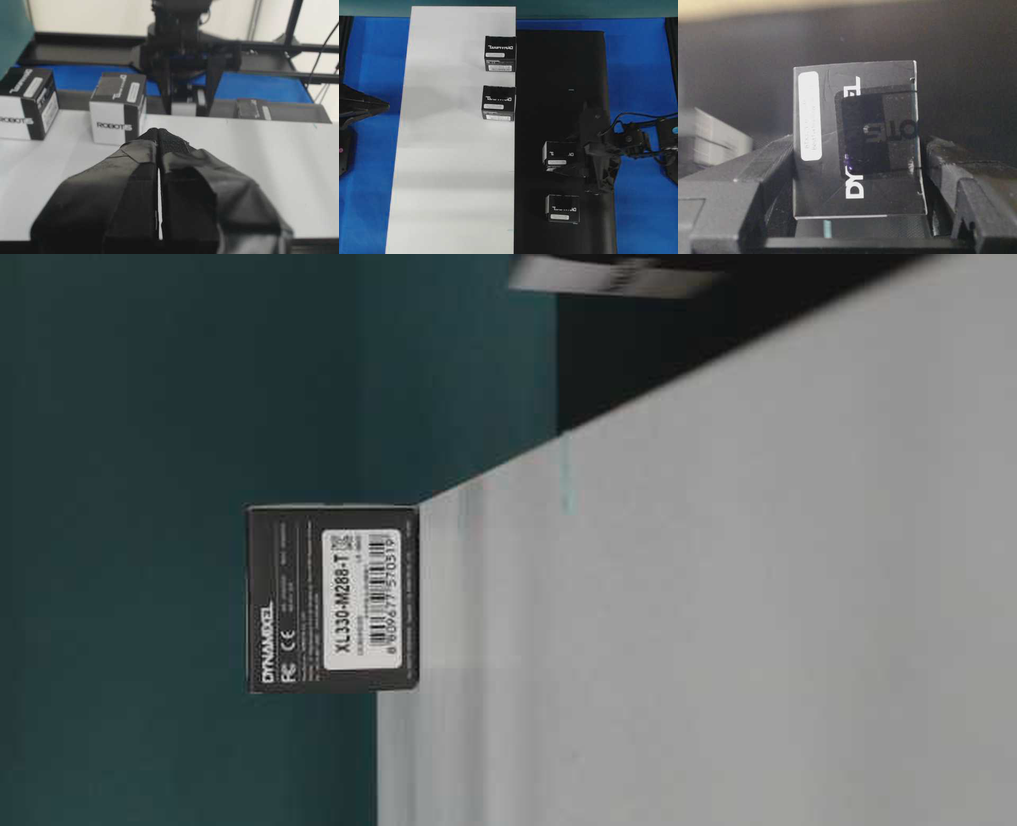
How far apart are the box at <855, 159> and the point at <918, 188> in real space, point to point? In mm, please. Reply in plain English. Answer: Between the box at <855, 159> and the point at <918, 188>, the distance is 25 mm.
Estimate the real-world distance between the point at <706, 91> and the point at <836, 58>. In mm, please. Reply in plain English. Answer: The point at <706, 91> and the point at <836, 58> are 90 mm apart.
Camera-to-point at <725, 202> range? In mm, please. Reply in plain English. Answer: Measured from the camera, the point at <725, 202> is 78 mm away.
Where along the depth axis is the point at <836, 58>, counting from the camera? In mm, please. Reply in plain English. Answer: From where the picture was taken, the point at <836, 58> is about 226 mm away.
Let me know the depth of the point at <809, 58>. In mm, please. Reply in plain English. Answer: The estimated depth of the point at <809, 58> from the camera is 228 mm.
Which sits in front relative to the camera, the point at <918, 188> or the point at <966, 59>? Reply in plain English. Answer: The point at <918, 188> and the point at <966, 59> differ in depth, and the closer of them is the point at <918, 188>.
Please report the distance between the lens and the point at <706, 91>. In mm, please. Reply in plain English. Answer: The point at <706, 91> sits 232 mm from the camera.
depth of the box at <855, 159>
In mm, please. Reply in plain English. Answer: The distance from the camera to the box at <855, 159> comes out to 126 mm.
